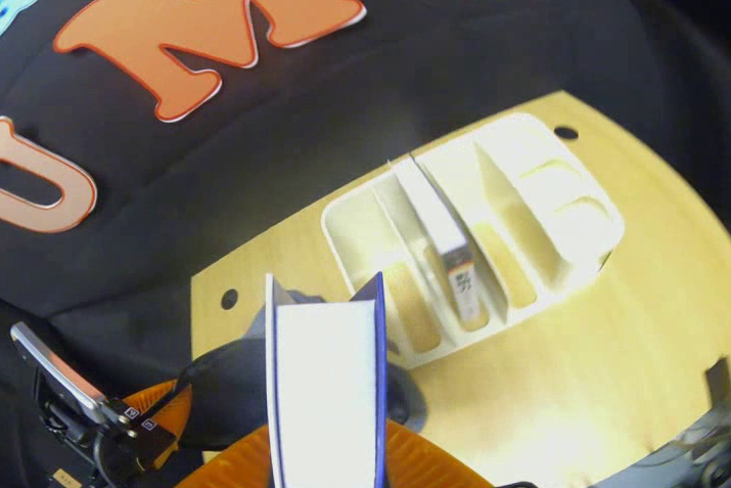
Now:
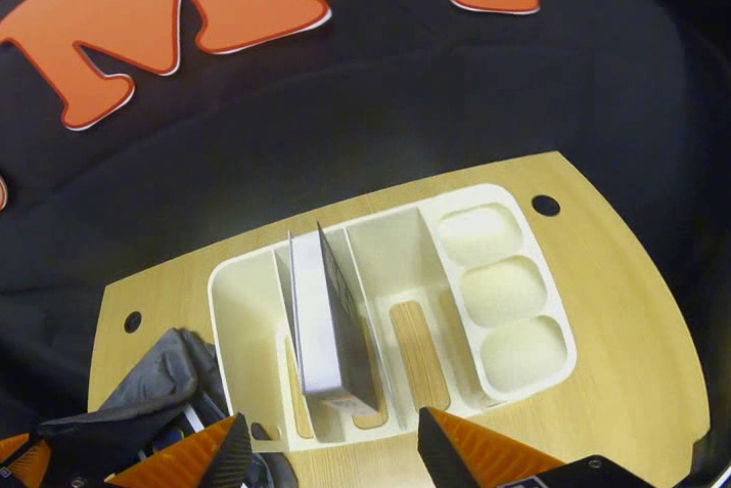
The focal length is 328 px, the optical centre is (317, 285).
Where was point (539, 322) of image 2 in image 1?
[584, 206]
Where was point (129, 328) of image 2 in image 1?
[226, 305]
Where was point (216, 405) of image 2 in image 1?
hidden
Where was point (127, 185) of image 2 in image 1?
[216, 168]
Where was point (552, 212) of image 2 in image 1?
[573, 137]
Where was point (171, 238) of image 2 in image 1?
[256, 214]
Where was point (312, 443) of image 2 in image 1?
[429, 356]
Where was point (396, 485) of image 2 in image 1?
[509, 374]
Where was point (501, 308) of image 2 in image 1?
[555, 199]
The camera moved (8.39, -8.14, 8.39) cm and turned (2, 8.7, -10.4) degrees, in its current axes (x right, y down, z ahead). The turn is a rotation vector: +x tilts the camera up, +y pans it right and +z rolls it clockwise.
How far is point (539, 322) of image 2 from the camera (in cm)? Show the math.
Same point in image 1: (584, 206)
Lens distortion: too large to triangulate
Depth by eye ~ 25.6 cm
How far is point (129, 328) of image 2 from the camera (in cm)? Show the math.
Same point in image 1: (226, 305)
Lens distortion: too large to triangulate
Depth by eye ~ 62.6 cm
